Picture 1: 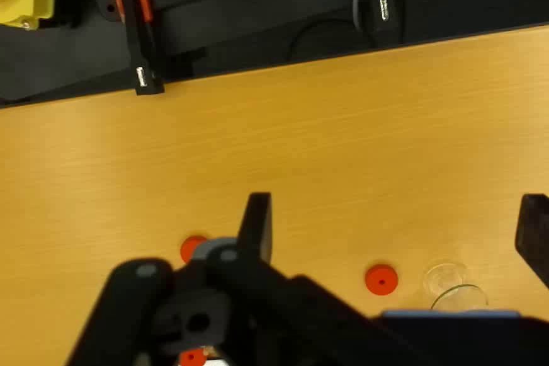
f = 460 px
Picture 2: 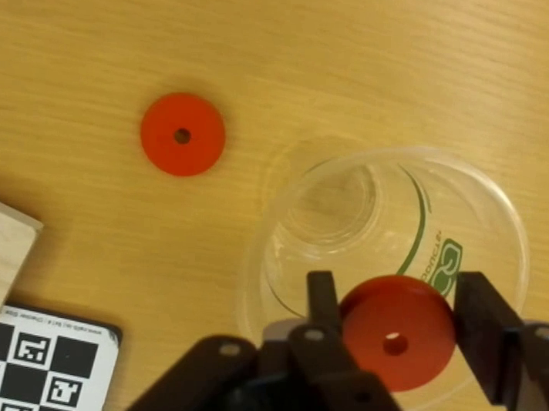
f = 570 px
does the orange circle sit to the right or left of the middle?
Left.
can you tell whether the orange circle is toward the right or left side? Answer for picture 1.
Right.
